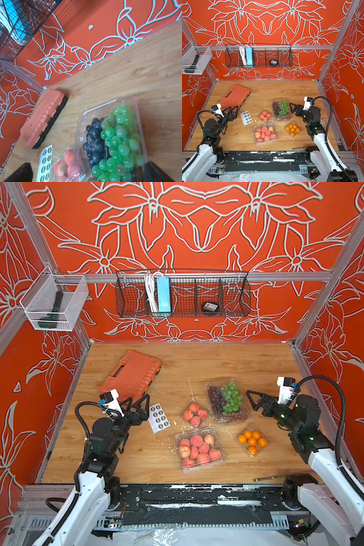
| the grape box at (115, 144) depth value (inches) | 8.4 |
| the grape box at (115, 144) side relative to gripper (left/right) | right |
